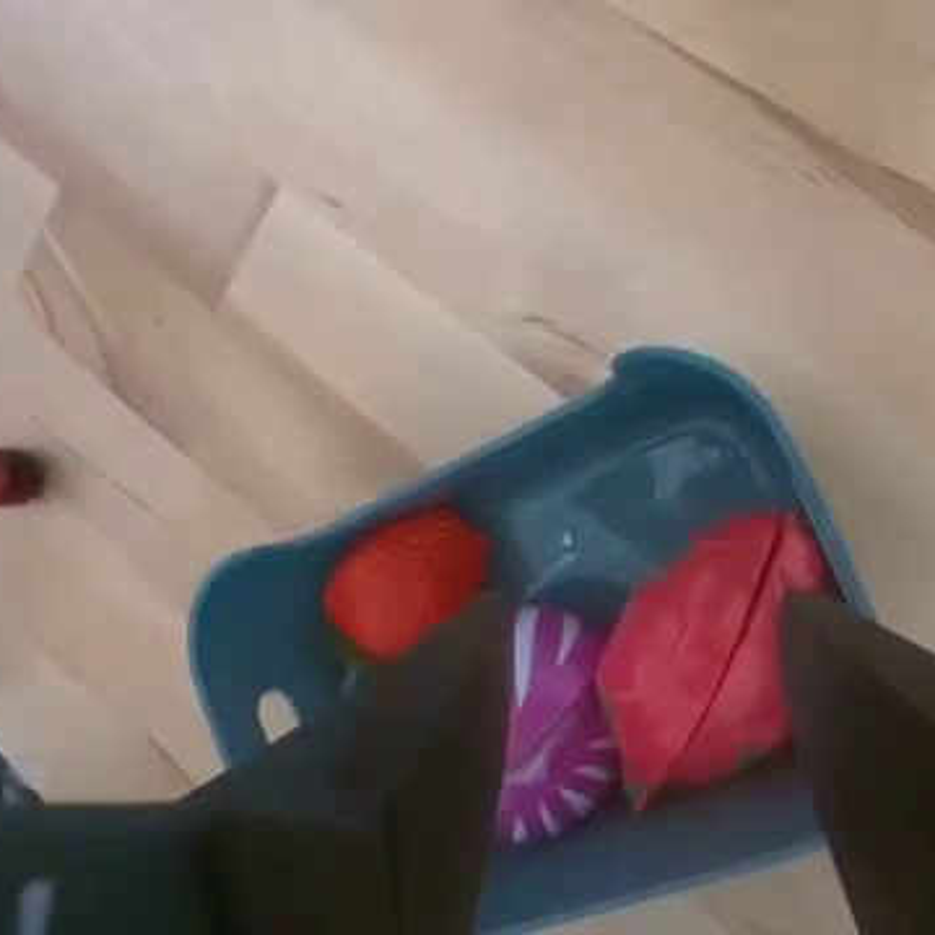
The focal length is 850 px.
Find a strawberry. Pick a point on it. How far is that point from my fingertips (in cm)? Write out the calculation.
Where the fingertips would meet: at (660, 615), depth ~ 10.9 cm
Strawberry: at (403, 577), depth ~ 21.3 cm
Forward = object depth - fingertip depth = 21.3 - 10.9 = 10.4 cm
Right of the fingertips ~ -5.5 cm
Down from the fingertips ~ 0.8 cm
Straight-line distance = sqrt(forward**2 + right**2 + down**2) = sqrt(10.4**2 + (-5.5)**2 + 0.8**2) = 11.8 cm
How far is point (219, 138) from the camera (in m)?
0.263
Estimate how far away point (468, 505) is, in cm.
23.0
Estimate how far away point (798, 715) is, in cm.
9.8
